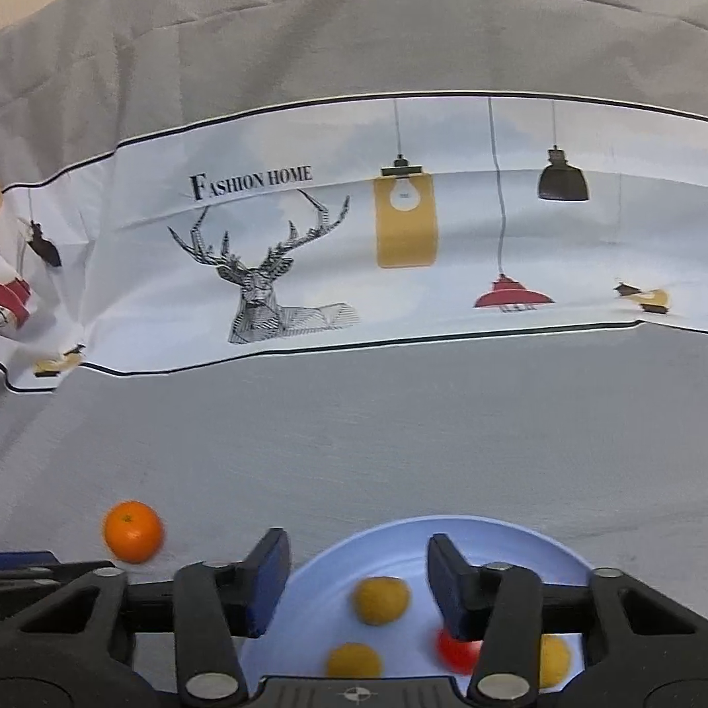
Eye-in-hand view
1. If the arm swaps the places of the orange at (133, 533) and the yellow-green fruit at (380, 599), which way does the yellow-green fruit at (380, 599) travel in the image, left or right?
left
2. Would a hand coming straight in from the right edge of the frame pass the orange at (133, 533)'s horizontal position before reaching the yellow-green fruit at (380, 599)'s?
no
